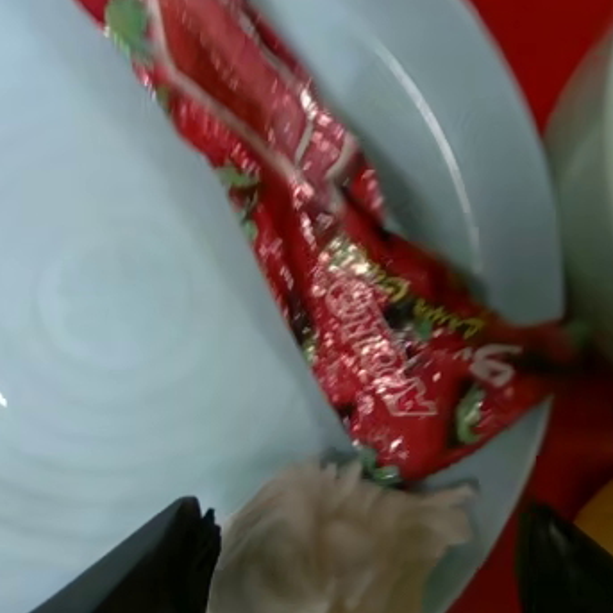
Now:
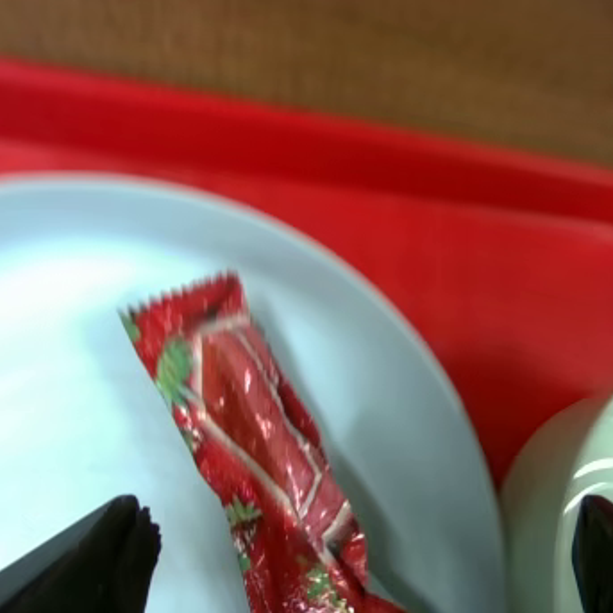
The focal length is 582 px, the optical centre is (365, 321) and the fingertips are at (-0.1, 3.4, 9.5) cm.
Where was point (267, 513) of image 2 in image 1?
[268, 180]
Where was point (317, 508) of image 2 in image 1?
[316, 144]
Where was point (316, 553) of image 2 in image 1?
[327, 207]
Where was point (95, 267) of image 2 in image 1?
out of view
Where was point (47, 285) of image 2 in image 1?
out of view
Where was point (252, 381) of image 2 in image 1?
[220, 21]
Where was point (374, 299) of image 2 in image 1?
out of view
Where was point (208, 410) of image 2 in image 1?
[177, 67]
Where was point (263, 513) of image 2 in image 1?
[263, 180]
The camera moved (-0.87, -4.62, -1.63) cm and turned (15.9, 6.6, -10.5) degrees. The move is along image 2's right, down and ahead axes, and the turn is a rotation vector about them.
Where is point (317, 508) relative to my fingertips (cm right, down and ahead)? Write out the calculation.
Same point in image 1: (316, 144)
Lens distortion: small
Without the rotation = (316, 144) rotated by (-15.9, -6.6, 10.5) degrees = (269, 297)
Shift in y = 297 - 508 = -211 px
Pixels from centre = 297 - 321 = -24 px
Depth = (focal length * move down - pixels from centre * move ahead) / shift = (582 * (-4.62) - (-24) * (-1.63)) / (-211) = (-2688.84 - 39.12) / (-211) = -2727.96 / (-211) = 12.9 cm
Right of the camera = (x - centre x) * depth / focal length = (317 - 365) * 12.9 / 582 = -1.1 cm
Down from the camera = (y - centre y) * depth / focal length = (508 - 321) * 12.9 / 582 = 4.1 cm
Offset = (right, down, depth) - fingertips = (-1.1, 4.1, 12.9) - (-0.1, 3.4, 9.5) = (-1.0, 0.7, 3.4) cm
Is that point where the fingertips would close? no
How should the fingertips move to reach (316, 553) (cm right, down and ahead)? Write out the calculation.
Same point in image 1: (327, 207)
Lens distortion: small
Without the rotation = (327, 207) rotated by (-15.9, -6.6, 10.5) degrees = (267, 358)
Shift in y = 358 - 553 = -195 px
Pixels from centre = 358 - 321 = 37 px
Depth = (focal length * move down - pixels from centre * move ahead) / shift = (582 * (-4.62) - 37 * (-1.63)) / (-195) = (-2688.84 - (-60.31)) / (-195) = -2628.53 / (-195) = 13.5 cm
Right of the camera = (x - centre x) * depth / focal length = (316 - 365) * 13.5 / 582 = -1.1 cm
Down from the camera = (y - centre y) * depth / focal length = (553 - 321) * 13.5 / 582 = 5.4 cm
Offset = (right, down, depth) - fingertips = (-1.1, 5.4, 13.5) - (-0.1, 3.4, 9.5) = (-1.0, 2.0, 4.0) cm
Is that point where the fingertips would close? no
